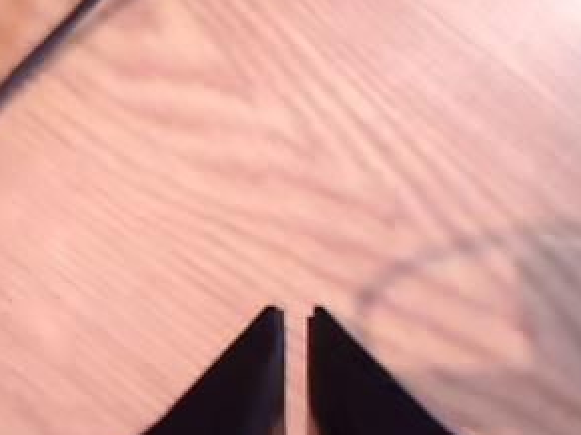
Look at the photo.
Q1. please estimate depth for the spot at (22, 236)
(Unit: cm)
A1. 26.8 cm

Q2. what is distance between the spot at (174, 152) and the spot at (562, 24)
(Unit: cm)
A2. 11.6 cm

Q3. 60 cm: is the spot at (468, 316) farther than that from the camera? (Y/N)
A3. N

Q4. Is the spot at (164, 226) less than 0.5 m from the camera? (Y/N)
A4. Y

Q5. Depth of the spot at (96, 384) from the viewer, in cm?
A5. 26.5 cm

